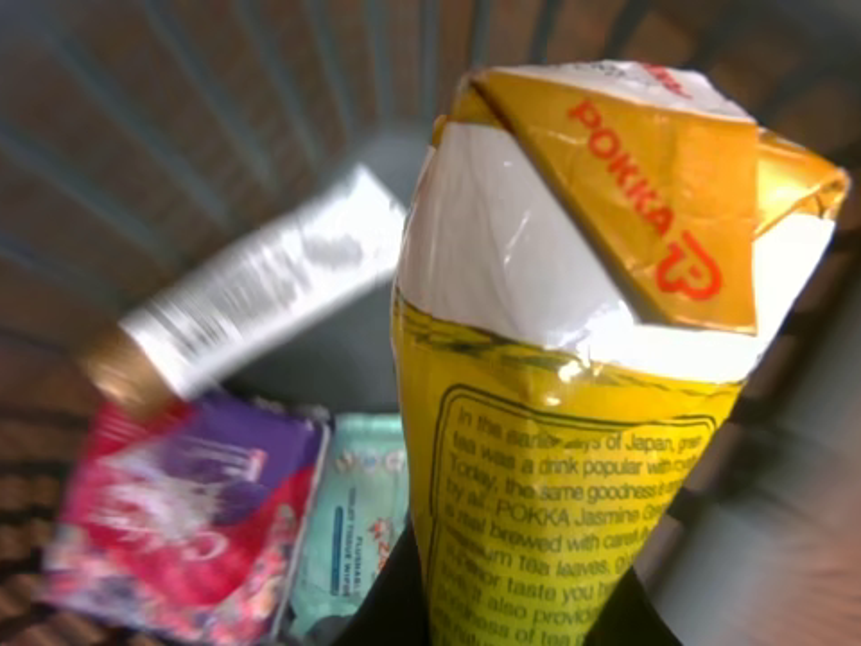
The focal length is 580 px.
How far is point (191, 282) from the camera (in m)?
0.34
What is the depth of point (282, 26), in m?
0.28
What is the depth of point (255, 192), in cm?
34.4
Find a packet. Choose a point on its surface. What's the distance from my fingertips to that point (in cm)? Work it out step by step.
Where the fingertips would meet: at (486, 531), depth ≈ 9.5 cm
Packet: at (619, 234), depth ≈ 5.4 cm
Forward = object depth - fingertip depth = 5.4 - 9.5 = -4.1 cm
Right of the fingertips ≈ 1.3 cm
Down from the fingertips ≈ -4.2 cm
Straight-line distance = sqrt(forward^2 + right^2 + down^2) = sqrt((-4.1)^2 + 1.3^2 + (-4.2)^2) = 6.0 cm
